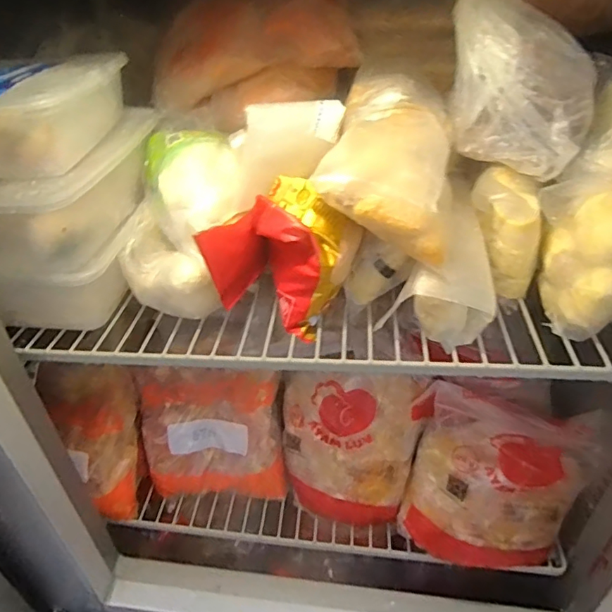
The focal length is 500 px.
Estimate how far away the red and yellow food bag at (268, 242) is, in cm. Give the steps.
Endpoints: (194, 235), (328, 305)
True span ≈ 11.9 cm
Apparent span = √((328 - 194)² + (305 - 235)²) = 151 px
Distance from the camera = focal length × true span / apparent span = 500 × 11.9 / 151 = 39.4 cm
